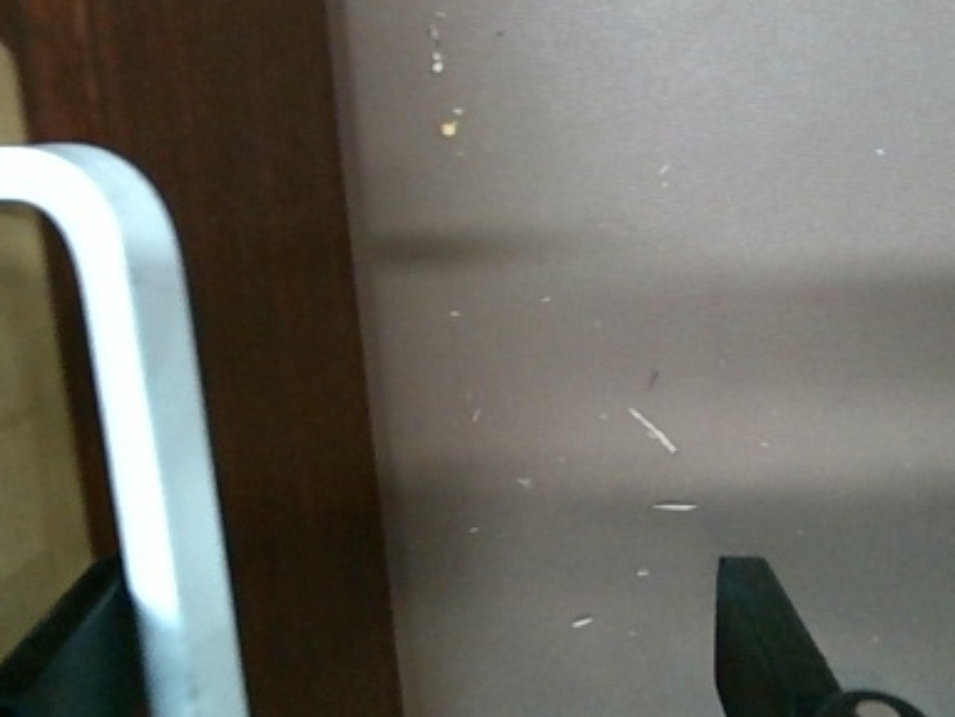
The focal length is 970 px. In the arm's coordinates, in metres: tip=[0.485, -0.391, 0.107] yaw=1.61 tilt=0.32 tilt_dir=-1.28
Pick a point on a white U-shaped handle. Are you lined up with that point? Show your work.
White U-shaped handle: pixel (113, 220)
Going straight down, the gripper lands at: (581, 373)
Error right in the image: about -0.030 m
Error up in the image: about 0.068 m
Image right, in the arm's axes = (cos(yaw), sin(yaw)) = (cos(1.61), sin(1.61)) = (-0.039, 0.999)
Image up, in the arm's axes = (-sin(yaw), cos(yaw)) = (-0.999, -0.039)
Move = error right * image right + error up * image up = -0.030 * (-0.039, 0.999) + 0.068 * (-0.999, -0.039) = (-0.067, -0.033) m
Goal = tip + move = (0.485, -0.391) + (-0.067, -0.033) = (0.418, -0.424) m
Length of the move = sqrt((-0.067)^2 + (-0.033)^2) = 0.075 m
Lined up (within 0.02 m)? 0.075 >= 0.02, so no
